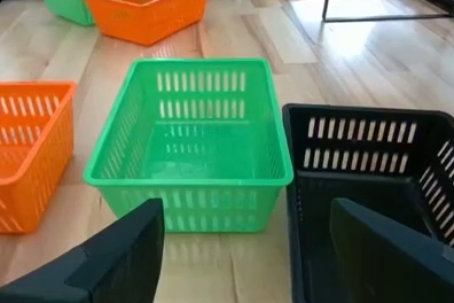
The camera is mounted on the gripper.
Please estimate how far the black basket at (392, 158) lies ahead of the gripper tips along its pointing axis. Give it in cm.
roughly 14.8cm

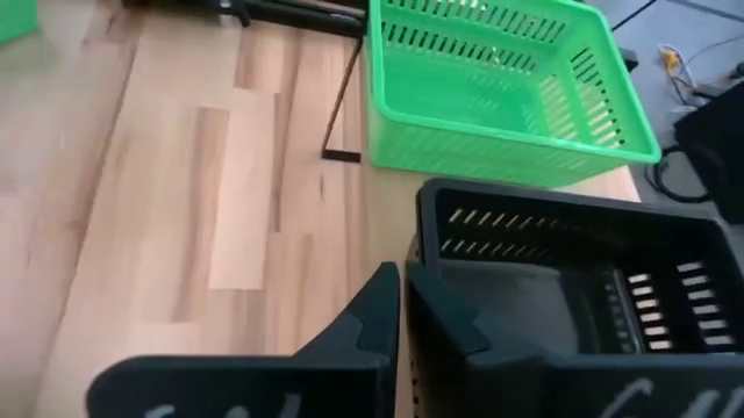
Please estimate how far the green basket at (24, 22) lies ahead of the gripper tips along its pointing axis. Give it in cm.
roughly 26.2cm

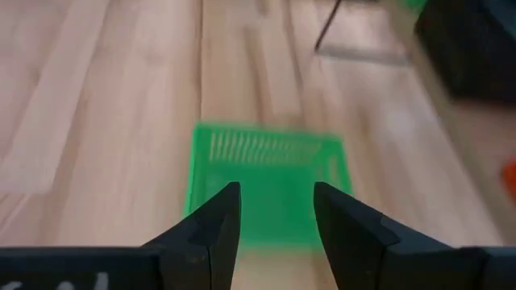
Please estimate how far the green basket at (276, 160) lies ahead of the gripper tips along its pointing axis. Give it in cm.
roughly 17.8cm

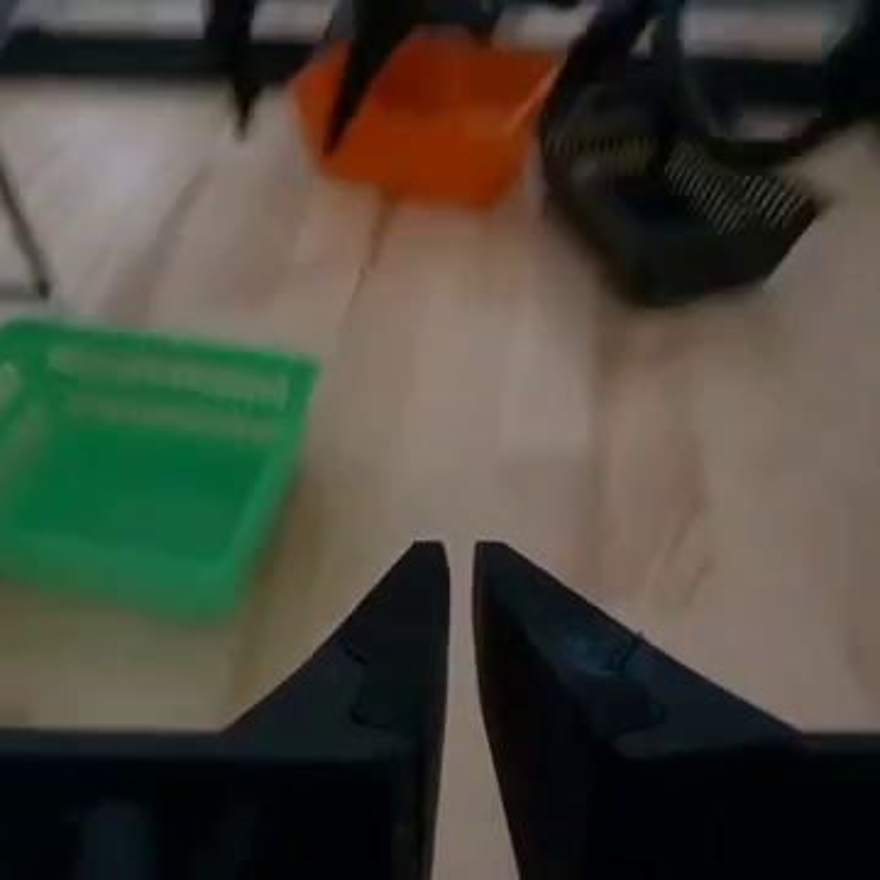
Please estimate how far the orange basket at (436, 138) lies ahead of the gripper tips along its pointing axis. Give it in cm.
roughly 42.9cm

